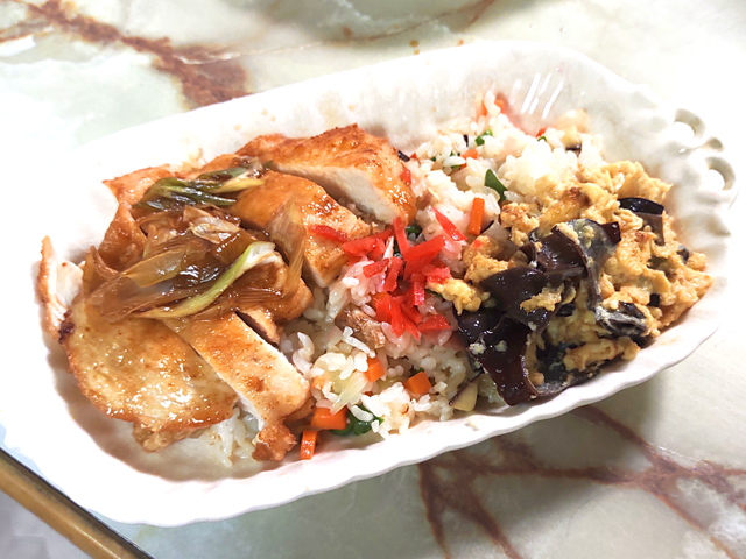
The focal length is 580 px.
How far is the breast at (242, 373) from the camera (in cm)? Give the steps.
Endpoints: (184, 318), (280, 460)
Real size ~ 6.7 cm
Apparent size = sqrt((280 - 184)**2 + (460 - 318)**2) = 171 px
Depth = focal length * real size / apparent size = 580 * 6.7 / 171 = 22.7 cm
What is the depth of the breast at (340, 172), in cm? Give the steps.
Endpoints: (253, 138), (415, 215)
Real size ~ 8.7 cm
Apparent size = sqrt((415 - 253)**2 + (215 - 138)**2) = 179 px
Depth = focal length * real size / apparent size = 580 * 8.7 / 179 = 28.2 cm
